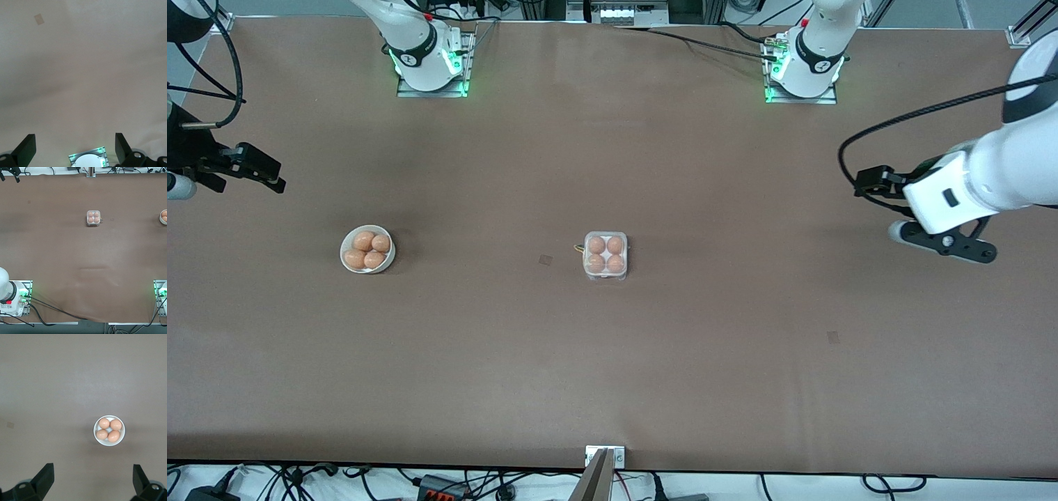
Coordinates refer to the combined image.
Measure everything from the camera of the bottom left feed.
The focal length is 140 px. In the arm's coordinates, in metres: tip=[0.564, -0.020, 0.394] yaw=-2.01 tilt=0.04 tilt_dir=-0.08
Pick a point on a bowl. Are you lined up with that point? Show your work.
Bowl: at (109, 430)
Spot straight below the gripper: (101, 426)
Gap right in the image: about 0.030 m
Gap up in the image: about -0.020 m
Image right, in the arm's axes = (cos(yaw), sin(yaw)) = (cos(-2.01), sin(-2.01)) = (-0.425, -0.905)
Image up, in the arm's axes = (-sin(yaw), cos(yaw)) = (0.905, -0.425)
Move = gap right * image right + gap up * image up = 0.030 * (-0.425, -0.905) + (-0.020) * (0.905, -0.425) = (-0.031, -0.019) m
New position = tip + move = (0.564, -0.020) + (-0.031, -0.019) = (0.533, -0.039) m
Length of the move = sqrt((-0.031)^2 + (-0.019)^2) = 0.036 m
Lined up (within 0.02 m)? 0.036 >= 0.02, so no
